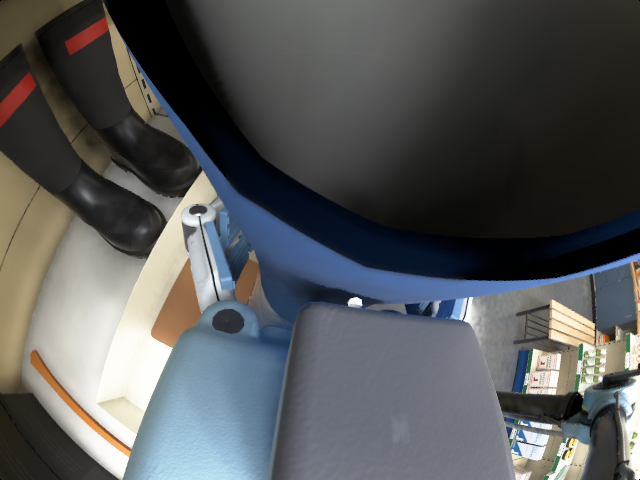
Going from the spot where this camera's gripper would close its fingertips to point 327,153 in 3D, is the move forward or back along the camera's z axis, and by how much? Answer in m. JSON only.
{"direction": "forward", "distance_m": 0.020}

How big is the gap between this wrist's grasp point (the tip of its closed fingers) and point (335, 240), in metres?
0.122

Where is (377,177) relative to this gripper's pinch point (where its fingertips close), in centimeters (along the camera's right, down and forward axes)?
(3.4, -3.8, 2.8)

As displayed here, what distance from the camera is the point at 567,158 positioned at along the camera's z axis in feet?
0.116

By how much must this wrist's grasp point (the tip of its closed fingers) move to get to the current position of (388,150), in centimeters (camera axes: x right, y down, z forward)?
(3.8, -5.2, 0.6)

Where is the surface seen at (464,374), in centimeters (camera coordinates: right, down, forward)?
(2.0, 1.9, 2.6)

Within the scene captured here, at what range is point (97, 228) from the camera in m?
0.279

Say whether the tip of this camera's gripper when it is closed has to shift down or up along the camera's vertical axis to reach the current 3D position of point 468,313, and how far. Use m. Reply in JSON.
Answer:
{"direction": "down", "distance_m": 0.038}

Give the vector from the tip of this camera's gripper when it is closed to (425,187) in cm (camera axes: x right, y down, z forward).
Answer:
(5.2, -2.1, -1.9)

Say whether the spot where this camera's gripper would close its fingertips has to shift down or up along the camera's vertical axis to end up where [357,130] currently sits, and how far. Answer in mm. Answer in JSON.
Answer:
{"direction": "up", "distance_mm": 66}

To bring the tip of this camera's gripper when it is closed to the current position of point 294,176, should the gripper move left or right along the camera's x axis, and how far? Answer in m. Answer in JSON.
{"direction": "left", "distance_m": 0.028}

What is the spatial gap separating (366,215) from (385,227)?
196mm

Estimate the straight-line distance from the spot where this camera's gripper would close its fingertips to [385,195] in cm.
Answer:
5.4

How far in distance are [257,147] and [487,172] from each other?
0.095 m

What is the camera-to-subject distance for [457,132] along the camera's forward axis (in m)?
0.102

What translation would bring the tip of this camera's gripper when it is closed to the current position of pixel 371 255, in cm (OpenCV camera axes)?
(-0.4, 1.2, -12.1)

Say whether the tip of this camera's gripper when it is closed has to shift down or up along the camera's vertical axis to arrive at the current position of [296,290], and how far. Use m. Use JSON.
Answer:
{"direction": "down", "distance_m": 0.028}

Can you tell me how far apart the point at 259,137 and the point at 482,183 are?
0.306 ft

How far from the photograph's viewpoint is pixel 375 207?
19.2 cm

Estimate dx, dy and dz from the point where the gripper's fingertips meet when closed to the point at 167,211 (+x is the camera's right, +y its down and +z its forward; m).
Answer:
(-0.301, -0.045, 0.245)
